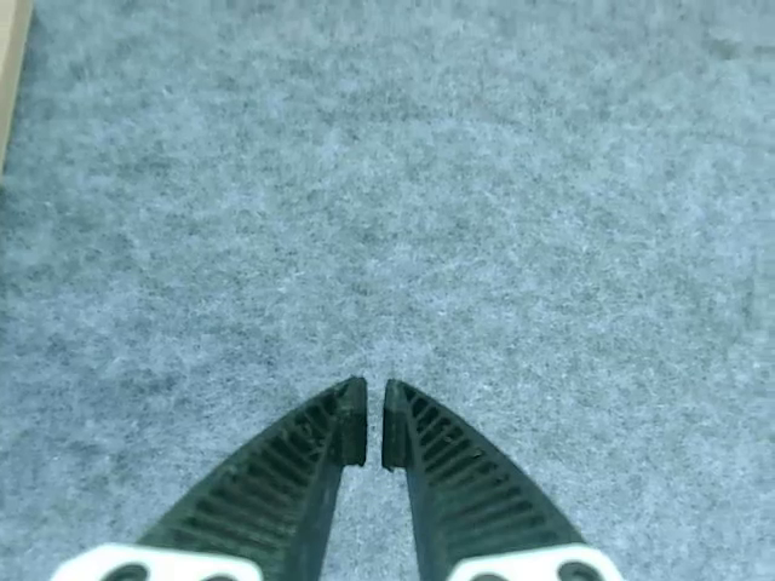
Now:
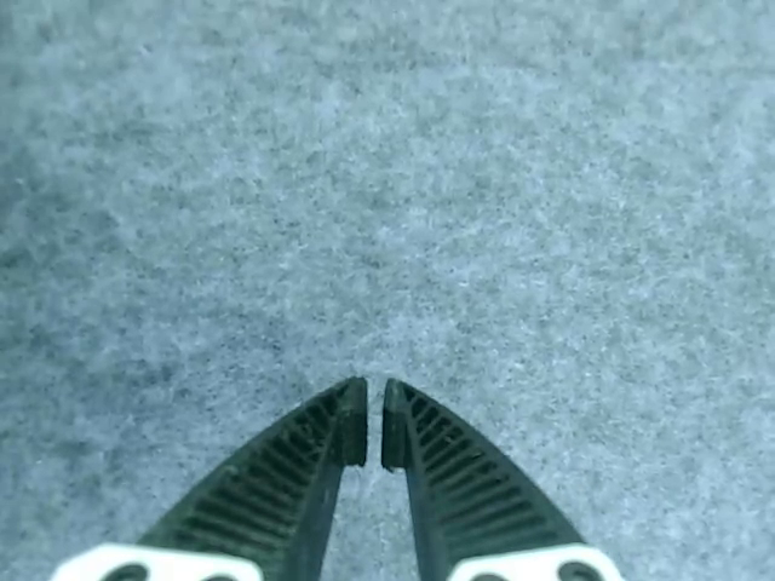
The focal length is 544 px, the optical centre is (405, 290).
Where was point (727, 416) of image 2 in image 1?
[671, 440]
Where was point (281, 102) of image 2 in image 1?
[286, 144]
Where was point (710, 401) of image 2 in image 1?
[656, 426]
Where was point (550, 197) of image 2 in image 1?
[521, 239]
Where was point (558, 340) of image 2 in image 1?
[523, 366]
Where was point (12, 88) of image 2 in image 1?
[43, 119]
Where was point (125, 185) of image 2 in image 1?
[142, 212]
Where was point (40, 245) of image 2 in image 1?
[62, 261]
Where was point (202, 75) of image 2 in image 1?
[217, 117]
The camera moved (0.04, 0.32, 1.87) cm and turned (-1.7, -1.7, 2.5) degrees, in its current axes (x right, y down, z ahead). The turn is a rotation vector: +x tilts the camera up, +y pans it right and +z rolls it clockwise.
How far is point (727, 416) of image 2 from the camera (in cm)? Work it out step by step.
Same point in image 1: (671, 440)
Lens distortion: small
With the camera's turn undone = (671, 440) rotated by (1.7, 1.7, -2.5) degrees = (695, 413)
Shift in x = 695 − 727 = -32 px
Pixels from centre = 695 − 405 = 290 px
Depth = (focal length × move right − pixels from centre × move ahead) / shift = (544 × 0.04 − 290 × 1.87) / (-32) = (21.76 − 542.3) / (-32) = -520.54 / (-32) = 16.3 cm
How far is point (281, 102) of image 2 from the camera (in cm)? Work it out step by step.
Same point in image 1: (286, 144)
Lens distortion: small
With the camera's turn undone = (286, 144) rotated by (1.7, 1.7, -2.5) degrees = (295, 133)
Shift in y = 133 − 102 = 31 px
Pixels from centre = 133 − 290 = -157 px
Depth = (focal length × move down − pixels from centre × move ahead) / shift = (544 × 0.32 − (-157) × 1.87) / 31 = (174.08 − (-293.59)) / 31 = 467.67 / 31 = 15.1 cm
